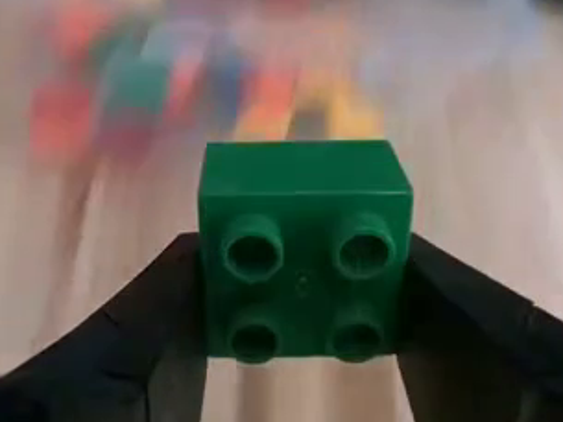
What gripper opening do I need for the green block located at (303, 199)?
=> around 3.0 centimeters
